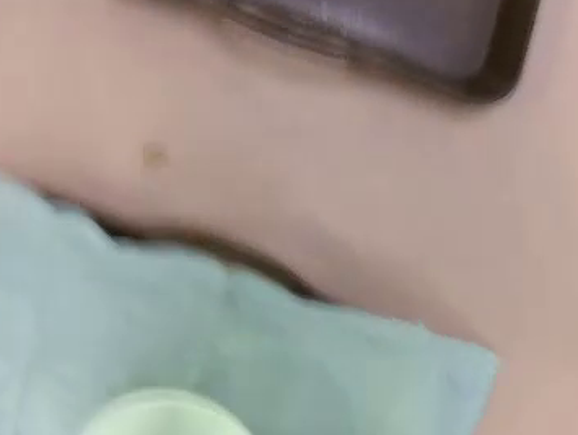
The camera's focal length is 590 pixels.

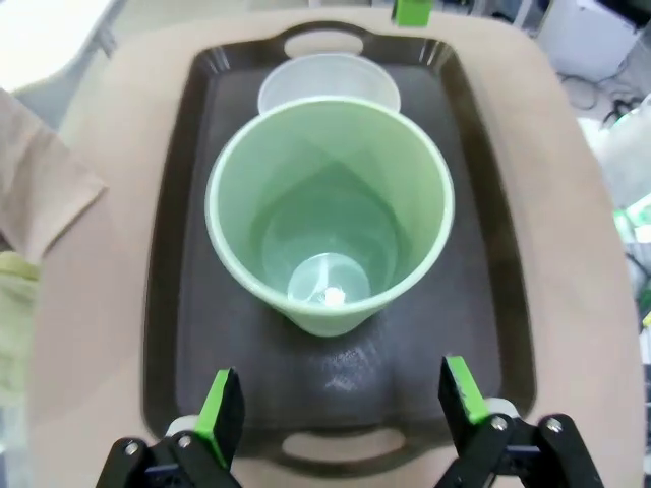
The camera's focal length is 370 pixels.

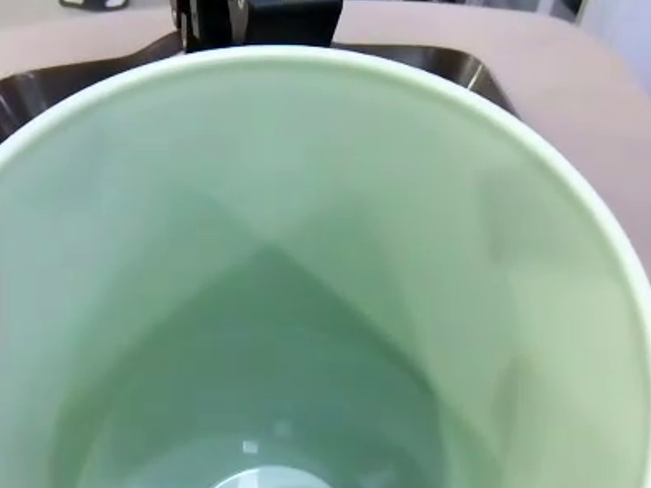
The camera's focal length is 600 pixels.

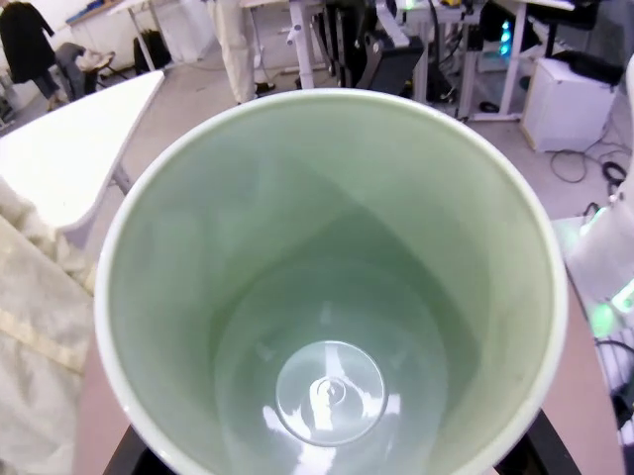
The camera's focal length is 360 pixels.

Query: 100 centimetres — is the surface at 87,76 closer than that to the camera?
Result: no
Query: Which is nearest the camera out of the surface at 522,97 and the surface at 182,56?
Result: the surface at 522,97
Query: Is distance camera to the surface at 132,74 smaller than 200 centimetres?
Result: no
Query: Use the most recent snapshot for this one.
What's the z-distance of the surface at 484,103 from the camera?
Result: 204.9 centimetres
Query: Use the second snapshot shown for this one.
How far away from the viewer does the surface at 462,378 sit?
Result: 11.6 centimetres
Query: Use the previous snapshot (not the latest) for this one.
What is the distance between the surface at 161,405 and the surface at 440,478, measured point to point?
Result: 7.6 centimetres
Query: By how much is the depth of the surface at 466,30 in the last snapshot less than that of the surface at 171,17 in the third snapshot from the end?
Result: 39.4 centimetres
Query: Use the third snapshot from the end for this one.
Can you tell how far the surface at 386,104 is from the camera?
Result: 29.0 centimetres
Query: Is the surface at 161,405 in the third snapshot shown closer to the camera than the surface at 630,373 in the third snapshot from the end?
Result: yes
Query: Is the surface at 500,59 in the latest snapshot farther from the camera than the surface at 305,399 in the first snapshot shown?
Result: yes
